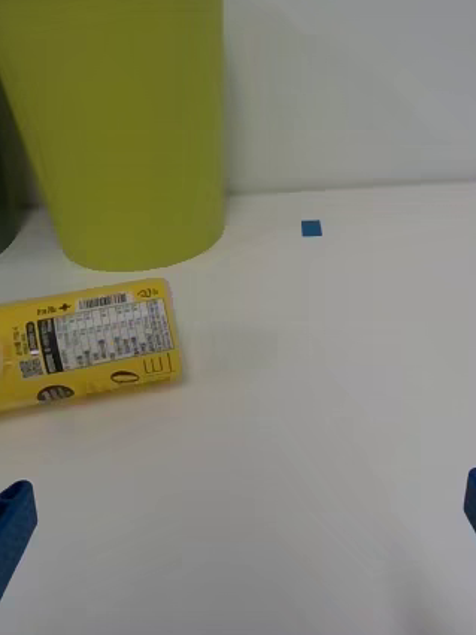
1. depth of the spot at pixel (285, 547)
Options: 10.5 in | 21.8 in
10.5 in
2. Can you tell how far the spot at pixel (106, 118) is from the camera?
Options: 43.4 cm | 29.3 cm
43.4 cm
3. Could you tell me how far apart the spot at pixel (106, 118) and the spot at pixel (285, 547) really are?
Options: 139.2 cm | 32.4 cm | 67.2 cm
32.4 cm
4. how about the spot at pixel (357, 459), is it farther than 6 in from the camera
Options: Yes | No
Yes
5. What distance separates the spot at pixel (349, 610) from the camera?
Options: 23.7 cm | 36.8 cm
23.7 cm
